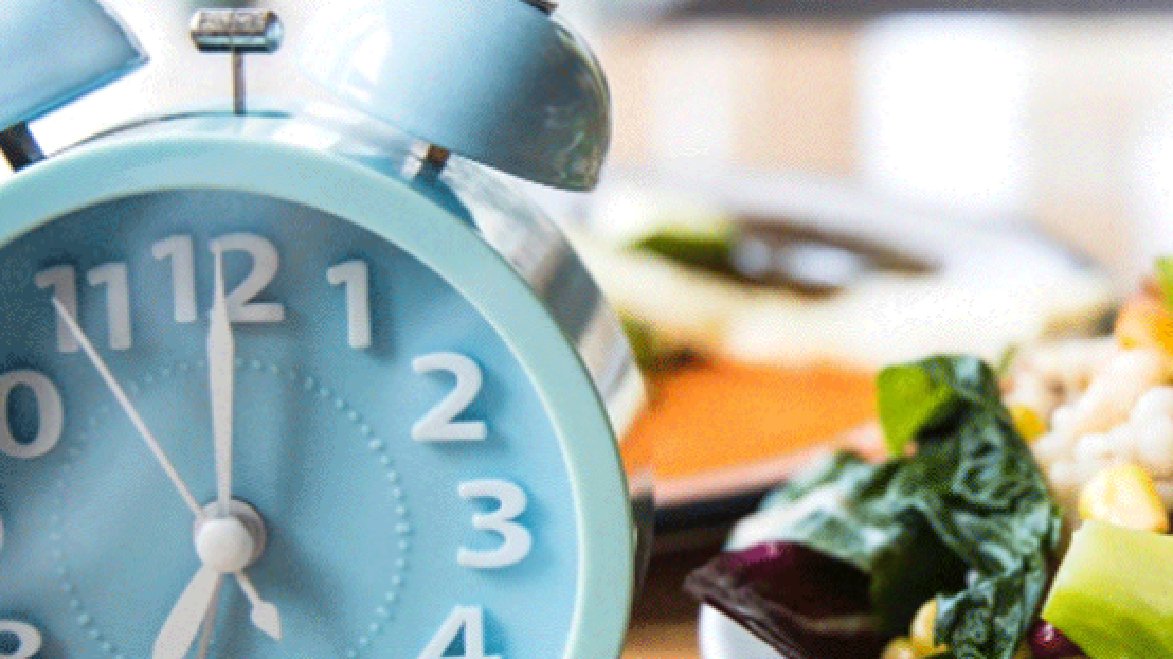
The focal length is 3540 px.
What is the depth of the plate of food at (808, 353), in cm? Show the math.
Edge pixels: (633, 426), (1112, 306)
True size ≈ 12.6 cm
Apparent size = √((1112 - 633)² + (426 - 306)²) = 494 px
Distance = focal length × true size / apparent size = 3540 × 12.6 / 494 = 90.3 cm
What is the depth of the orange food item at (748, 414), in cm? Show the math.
Edge pixels: (625, 438), (874, 387)
True size ≈ 5.8 cm
Apparent size = √((874 - 625)² + (438 - 387)²) = 254 px
Distance = focal length × true size / apparent size = 3540 × 5.8 / 254 = 80.8 cm
